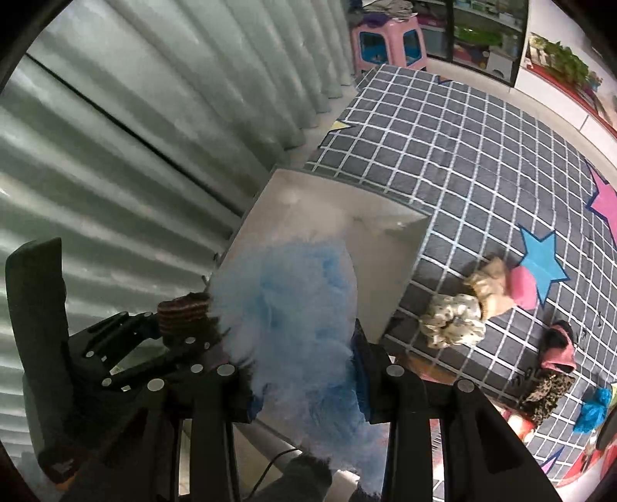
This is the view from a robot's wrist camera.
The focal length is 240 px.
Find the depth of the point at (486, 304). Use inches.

8.9 inches.

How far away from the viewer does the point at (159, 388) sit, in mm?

60 millimeters.

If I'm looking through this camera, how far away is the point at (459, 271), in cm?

27.8 centimeters.

